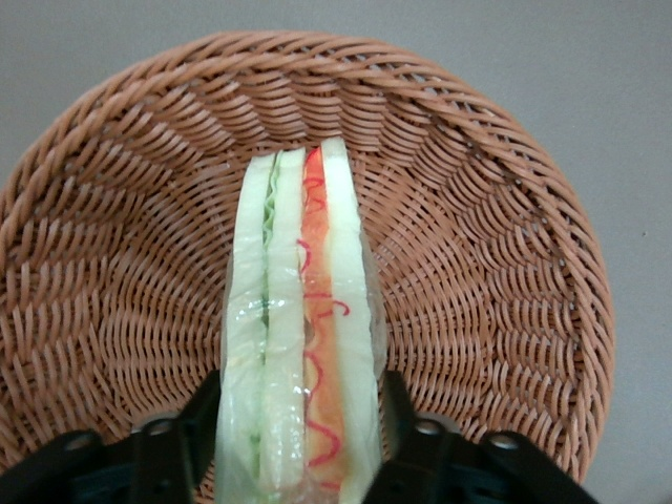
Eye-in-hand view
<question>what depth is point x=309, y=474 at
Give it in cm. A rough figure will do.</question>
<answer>approx. 11 cm</answer>
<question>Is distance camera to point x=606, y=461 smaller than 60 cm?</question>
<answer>yes</answer>
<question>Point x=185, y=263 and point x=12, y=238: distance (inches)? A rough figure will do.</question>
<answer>approx. 3 in</answer>
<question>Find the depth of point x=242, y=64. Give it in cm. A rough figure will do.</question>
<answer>approx. 16 cm</answer>
